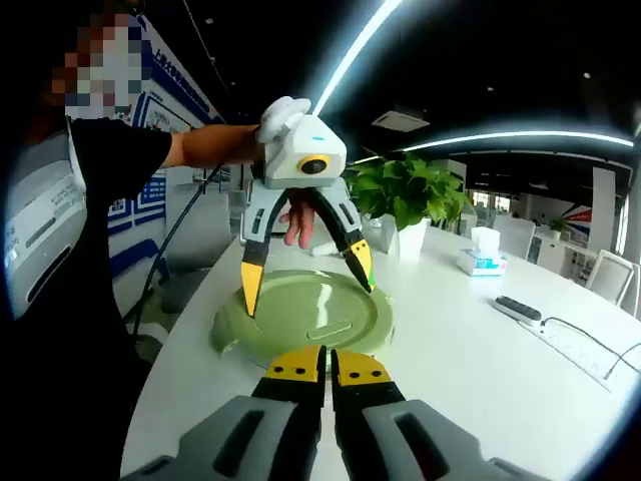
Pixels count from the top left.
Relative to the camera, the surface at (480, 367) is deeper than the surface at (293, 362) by 10.3 cm.
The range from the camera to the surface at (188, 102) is 189.1 cm.
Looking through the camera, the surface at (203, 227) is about 124.2 cm away.
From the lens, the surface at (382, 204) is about 57.9 cm away.
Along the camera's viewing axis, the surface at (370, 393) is 6.4 cm out.
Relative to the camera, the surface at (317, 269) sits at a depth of 51.4 cm.
